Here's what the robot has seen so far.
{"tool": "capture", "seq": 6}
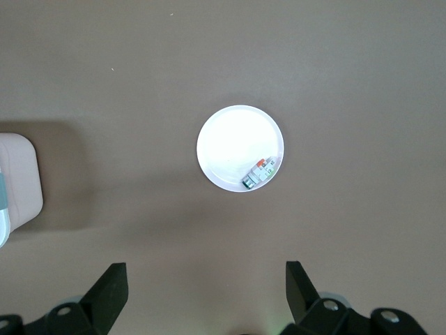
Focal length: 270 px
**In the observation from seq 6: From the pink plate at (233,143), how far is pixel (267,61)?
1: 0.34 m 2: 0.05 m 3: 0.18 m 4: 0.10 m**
3

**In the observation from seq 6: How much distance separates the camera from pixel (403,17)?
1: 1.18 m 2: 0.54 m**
2

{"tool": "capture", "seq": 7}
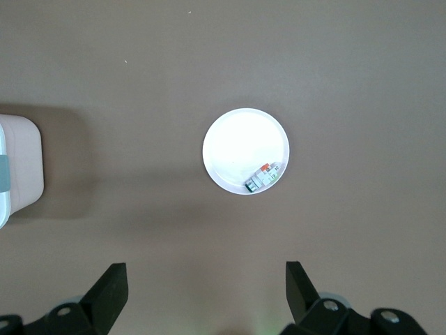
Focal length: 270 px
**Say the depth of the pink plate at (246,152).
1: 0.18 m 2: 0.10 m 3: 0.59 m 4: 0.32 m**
3

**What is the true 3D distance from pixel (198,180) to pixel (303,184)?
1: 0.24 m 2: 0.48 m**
1

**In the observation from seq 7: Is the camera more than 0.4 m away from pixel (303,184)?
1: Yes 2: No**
1

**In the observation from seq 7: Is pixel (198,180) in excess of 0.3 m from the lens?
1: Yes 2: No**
1

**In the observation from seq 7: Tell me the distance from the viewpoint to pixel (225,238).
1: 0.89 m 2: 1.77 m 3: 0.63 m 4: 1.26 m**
3

